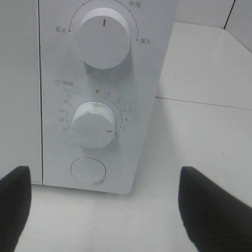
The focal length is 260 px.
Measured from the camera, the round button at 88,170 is 26.2 centimetres away.
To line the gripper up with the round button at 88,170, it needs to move 1.5 centimetres to the left.
